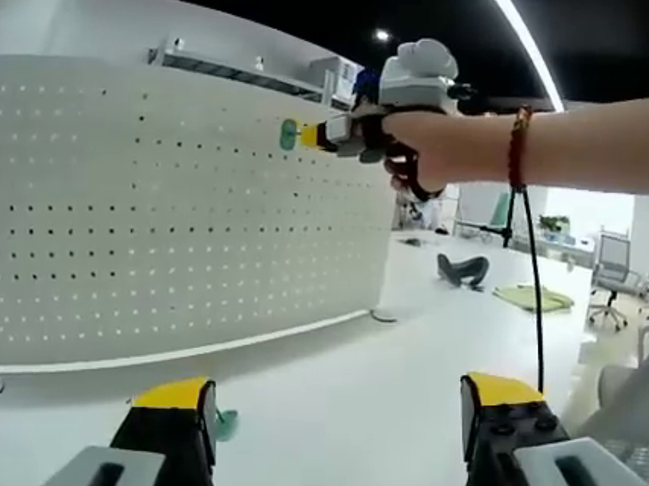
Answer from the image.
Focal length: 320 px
Question: For this photo, is the point at (201, 406) or the point at (335, 347) closer to the camera?
Answer: the point at (201, 406)

Question: Between the point at (538, 132) and the point at (278, 88), what's the distance? Measure in centimeters. No need to be exact.
Answer: approx. 289 centimetres

Question: From the camera, how far is the point at (599, 295)? Measure in centimeters. No need to be exact.
Answer: approx. 308 centimetres

Question: please estimate depth for the point at (225, 315)
Measure in centimeters. No need to be exact.
Answer: approx. 44 centimetres

Question: The point at (278, 88) is further than the point at (538, 132) by how much? Measure in centimeters. No need to be exact.
Answer: approx. 250 centimetres

